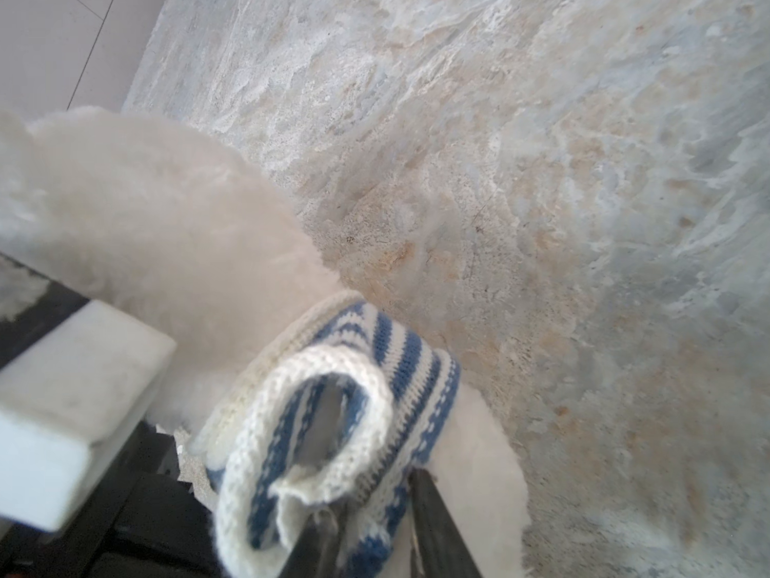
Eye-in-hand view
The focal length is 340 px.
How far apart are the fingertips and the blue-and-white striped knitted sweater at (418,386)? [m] 0.030 metres
